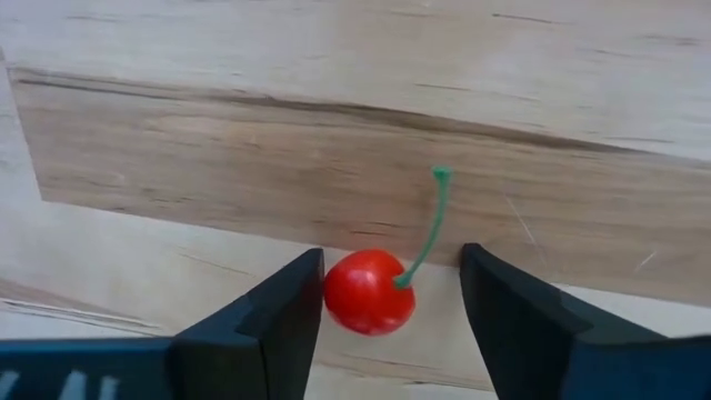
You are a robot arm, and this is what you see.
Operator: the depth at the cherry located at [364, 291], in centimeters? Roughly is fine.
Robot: It's roughly 10 centimeters from the lens.
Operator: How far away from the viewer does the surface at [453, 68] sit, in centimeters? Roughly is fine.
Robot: The camera is 8 centimeters from the surface at [453, 68].
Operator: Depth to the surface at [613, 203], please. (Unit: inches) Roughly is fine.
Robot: The depth is 4 inches.
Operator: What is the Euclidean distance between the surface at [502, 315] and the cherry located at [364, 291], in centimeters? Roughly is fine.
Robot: Around 4 centimeters, point to point.
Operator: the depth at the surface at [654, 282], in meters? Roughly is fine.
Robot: It's roughly 0.10 meters from the lens.
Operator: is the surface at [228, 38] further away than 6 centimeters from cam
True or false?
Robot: True.
